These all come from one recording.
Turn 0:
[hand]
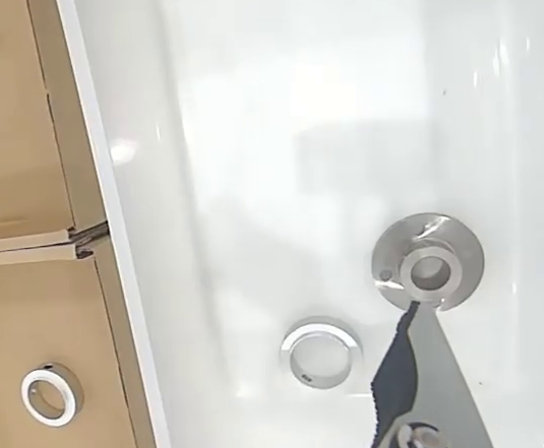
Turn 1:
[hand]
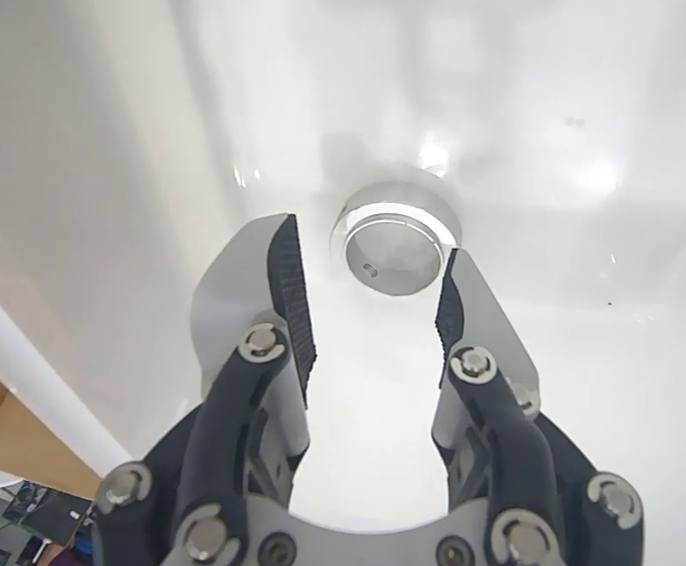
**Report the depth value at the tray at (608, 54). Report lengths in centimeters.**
About 10.6 centimeters from the camera.

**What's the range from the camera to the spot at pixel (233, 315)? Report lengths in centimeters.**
Depth: 10.0 centimeters.

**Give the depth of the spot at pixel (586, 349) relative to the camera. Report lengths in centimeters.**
18.8 centimeters.

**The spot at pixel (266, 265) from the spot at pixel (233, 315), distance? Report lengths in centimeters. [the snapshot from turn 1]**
Looks like 1.5 centimeters.

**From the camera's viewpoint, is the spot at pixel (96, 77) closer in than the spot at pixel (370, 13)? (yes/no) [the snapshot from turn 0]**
Yes.

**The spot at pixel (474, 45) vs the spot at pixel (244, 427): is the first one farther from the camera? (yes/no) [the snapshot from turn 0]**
No.

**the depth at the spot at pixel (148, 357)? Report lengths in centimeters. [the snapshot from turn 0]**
I'd estimate 22.8 centimeters.

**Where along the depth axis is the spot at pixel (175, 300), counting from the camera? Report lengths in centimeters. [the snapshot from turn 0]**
The depth is 31.8 centimeters.

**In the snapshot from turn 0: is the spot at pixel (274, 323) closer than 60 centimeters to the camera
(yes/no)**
Yes.

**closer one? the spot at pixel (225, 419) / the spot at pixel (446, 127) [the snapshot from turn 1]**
Closer: the spot at pixel (225, 419)

